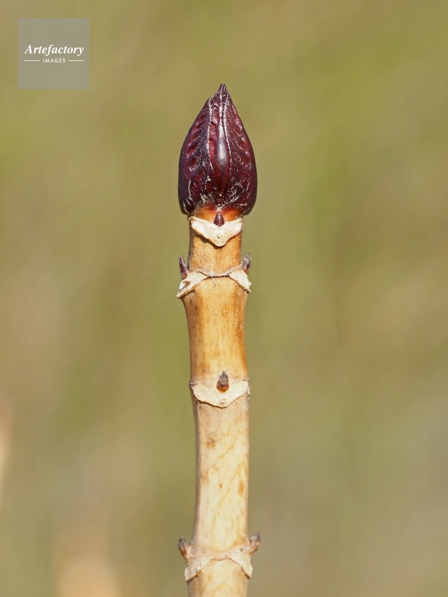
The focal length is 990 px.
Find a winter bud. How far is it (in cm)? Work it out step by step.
Location: (217, 164)
Endpoints: (217, 224), (223, 83)
Apparent span = sqrt((223 - 217)^2 + (224 - 83)^2) = 141 px
True span: about 1.5 cm
Depth = focal length * true span / apparent span = 990 * 1.5 / 141 = 10.5 cm
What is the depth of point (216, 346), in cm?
10.7
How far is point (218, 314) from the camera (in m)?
0.106
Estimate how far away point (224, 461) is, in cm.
10.7
